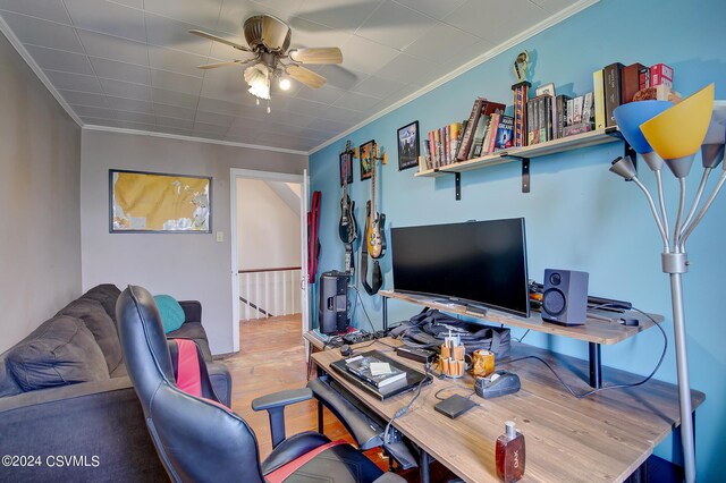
(1) Give the depth of the monitor stand at (463,304) relative to the camera. (Unit: m) Format: JSON
Solution: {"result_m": 1.96}
(2) distance camera the sofa cushion at (58,356)
(Unit: m) Format: JSON
Solution: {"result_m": 1.66}
(3) Say which is nearer to the lens: point (724,279) or point (264,3). Format: JSON
Solution: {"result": "point (724,279)"}
(4) Please report the distance between the lens and the widescreen computer monitor at (465,263). (Unit: m) Format: JSON
Solution: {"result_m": 1.95}
(5) How far is point (432,291) from where the picture was taken in m? Format: JSON
Solution: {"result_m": 2.17}
(6) How far does the camera sit from point (605,108) in m? Format: JSON
Solution: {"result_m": 1.61}
